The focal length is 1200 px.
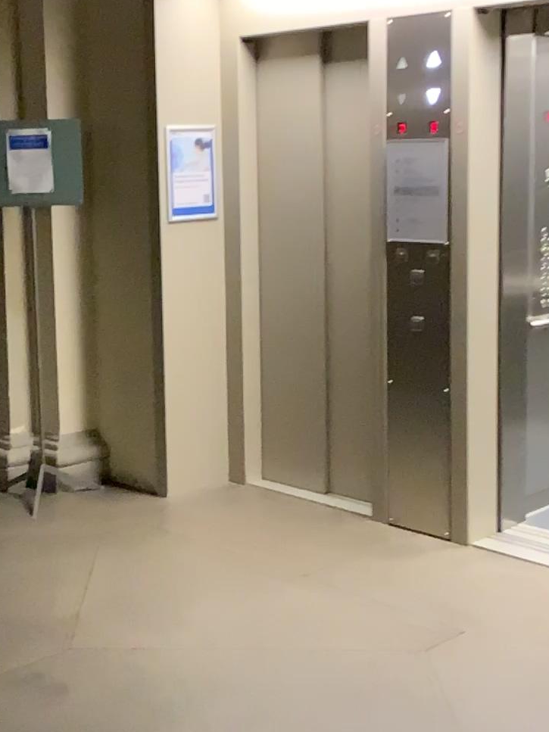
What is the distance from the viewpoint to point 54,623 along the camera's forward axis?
167 inches

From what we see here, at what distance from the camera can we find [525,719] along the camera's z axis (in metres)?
3.58

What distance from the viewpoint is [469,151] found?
4.95 m

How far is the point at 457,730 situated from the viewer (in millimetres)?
3516

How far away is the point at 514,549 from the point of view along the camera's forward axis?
199 inches

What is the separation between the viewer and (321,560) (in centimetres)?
496
